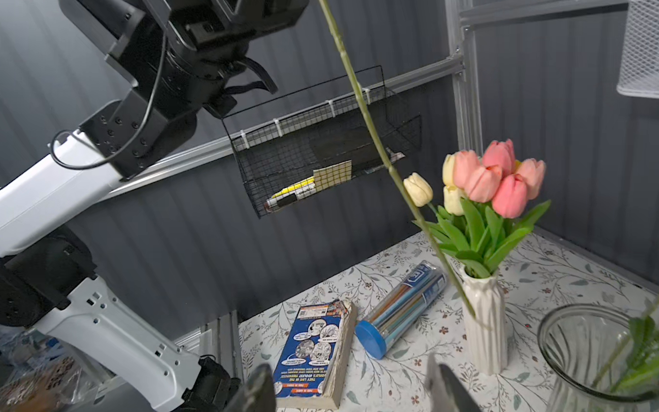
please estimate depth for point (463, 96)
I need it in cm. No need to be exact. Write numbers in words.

seventy-eight centimetres

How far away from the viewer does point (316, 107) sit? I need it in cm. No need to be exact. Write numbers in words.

seventy-one centimetres

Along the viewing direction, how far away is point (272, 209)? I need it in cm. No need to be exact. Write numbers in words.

sixty-two centimetres

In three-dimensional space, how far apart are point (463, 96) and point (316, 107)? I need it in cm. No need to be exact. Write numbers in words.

thirty-seven centimetres

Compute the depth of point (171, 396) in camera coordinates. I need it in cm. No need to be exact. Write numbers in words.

forty-six centimetres

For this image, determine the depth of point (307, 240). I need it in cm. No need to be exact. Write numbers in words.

eighty-three centimetres

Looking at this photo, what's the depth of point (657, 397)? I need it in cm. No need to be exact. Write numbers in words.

twenty-four centimetres

